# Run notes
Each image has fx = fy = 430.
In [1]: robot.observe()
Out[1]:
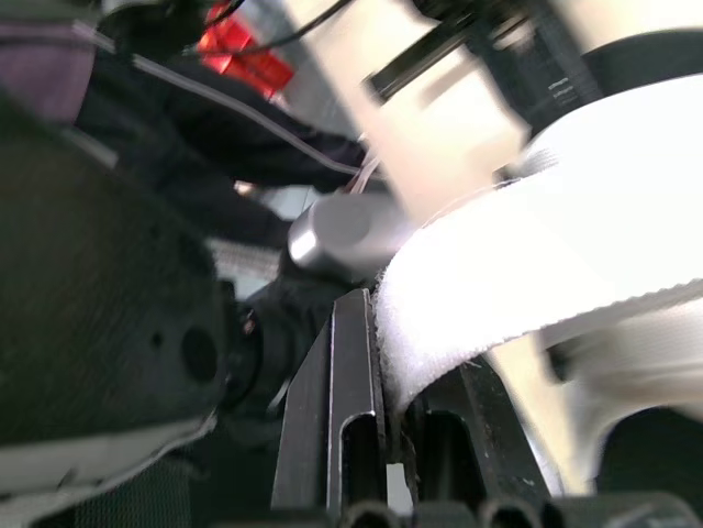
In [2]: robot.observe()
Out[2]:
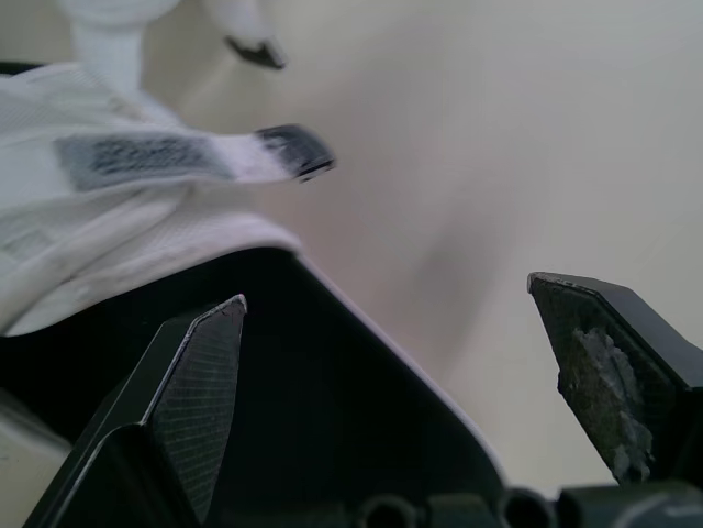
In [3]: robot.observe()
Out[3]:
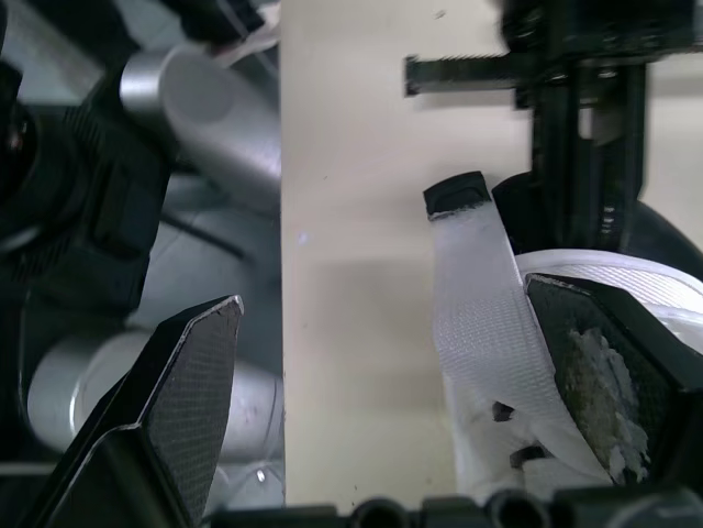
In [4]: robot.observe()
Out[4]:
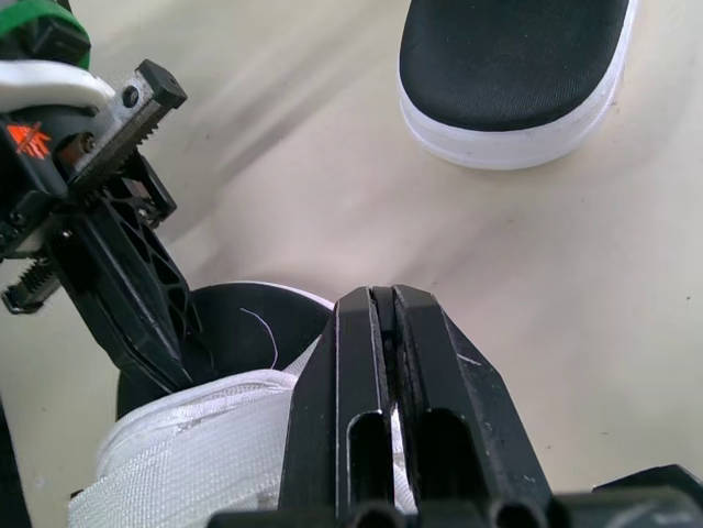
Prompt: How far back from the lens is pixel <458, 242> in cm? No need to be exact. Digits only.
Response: 15

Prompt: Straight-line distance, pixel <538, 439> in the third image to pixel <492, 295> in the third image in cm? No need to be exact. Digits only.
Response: 3

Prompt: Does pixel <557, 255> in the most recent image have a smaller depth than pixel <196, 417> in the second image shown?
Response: No.

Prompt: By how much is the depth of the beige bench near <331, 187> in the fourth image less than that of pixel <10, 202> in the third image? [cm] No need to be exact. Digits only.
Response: 4

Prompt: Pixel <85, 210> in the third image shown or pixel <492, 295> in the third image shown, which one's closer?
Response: pixel <492, 295> in the third image shown

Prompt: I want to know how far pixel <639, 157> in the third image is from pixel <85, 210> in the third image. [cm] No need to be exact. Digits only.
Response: 27

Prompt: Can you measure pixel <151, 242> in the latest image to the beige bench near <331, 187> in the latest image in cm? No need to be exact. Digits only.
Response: 7

